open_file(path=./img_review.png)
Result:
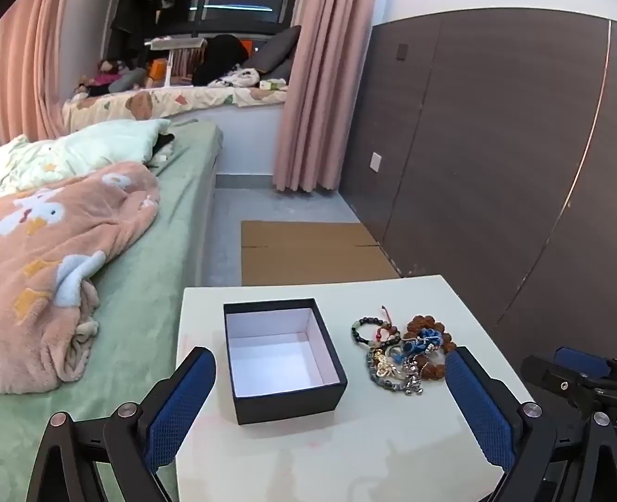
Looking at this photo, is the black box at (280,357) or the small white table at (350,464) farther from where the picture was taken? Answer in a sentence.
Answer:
Looking at the black box at (280,357) and the small white table at (350,464), the one further back is the black box.
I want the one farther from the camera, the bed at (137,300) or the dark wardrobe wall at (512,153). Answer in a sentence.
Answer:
Between the bed at (137,300) and the dark wardrobe wall at (512,153), the more distant from the lens is the dark wardrobe wall.
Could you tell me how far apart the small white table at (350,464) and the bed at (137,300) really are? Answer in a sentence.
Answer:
The distance of the small white table at (350,464) from the bed at (137,300) is about 13.2 inches.
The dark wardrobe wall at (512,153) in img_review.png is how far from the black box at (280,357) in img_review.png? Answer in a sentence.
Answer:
The black box at (280,357) in img_review.png and the dark wardrobe wall at (512,153) in img_review.png sit about 30.9 inches from each other.
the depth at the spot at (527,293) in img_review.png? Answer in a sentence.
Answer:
Along the camera's viewing axis, the spot at (527,293) in img_review.png is 22.9 inches out.
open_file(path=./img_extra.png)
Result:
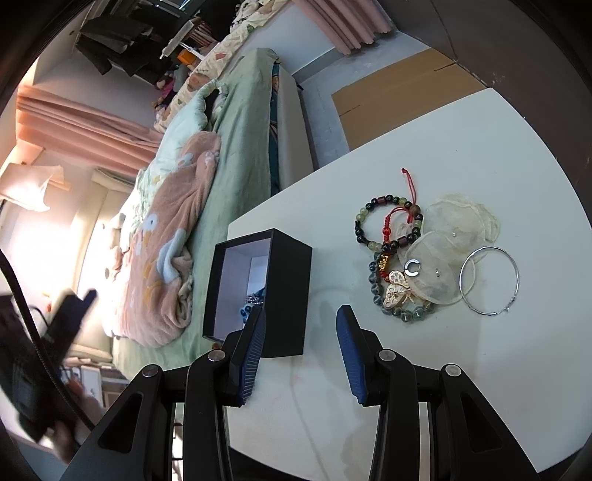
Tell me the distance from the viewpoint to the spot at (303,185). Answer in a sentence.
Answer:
Along the camera's viewing axis, the spot at (303,185) is 10.9 inches out.
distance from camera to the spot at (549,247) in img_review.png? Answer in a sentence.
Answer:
The camera is separated from the spot at (549,247) in img_review.png by 20.5 inches.
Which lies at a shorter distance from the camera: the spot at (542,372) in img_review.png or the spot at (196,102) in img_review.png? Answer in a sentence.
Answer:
Of the spot at (196,102) in img_review.png and the spot at (542,372) in img_review.png, the one nearer the lens is the spot at (542,372) in img_review.png.
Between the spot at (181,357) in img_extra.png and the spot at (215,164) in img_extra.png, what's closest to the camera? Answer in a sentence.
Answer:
Weighing the spot at (181,357) in img_extra.png against the spot at (215,164) in img_extra.png for camera distance, the nearer is the spot at (181,357) in img_extra.png.
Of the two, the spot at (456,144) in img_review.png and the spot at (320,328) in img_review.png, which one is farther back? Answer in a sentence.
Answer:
As for the spot at (456,144) in img_review.png and the spot at (320,328) in img_review.png, the farther away is the spot at (456,144) in img_review.png.
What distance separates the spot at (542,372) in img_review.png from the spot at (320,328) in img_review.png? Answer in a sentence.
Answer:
distance from the spot at (542,372) in img_review.png to the spot at (320,328) in img_review.png is roughly 8.4 inches
